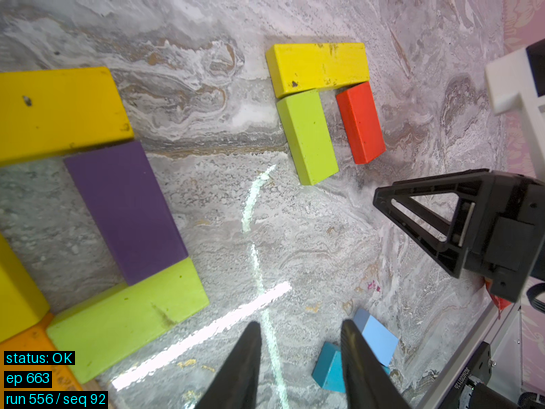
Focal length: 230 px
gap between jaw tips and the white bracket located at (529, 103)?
The fingertips are 18 centimeters from the white bracket located at (529, 103).
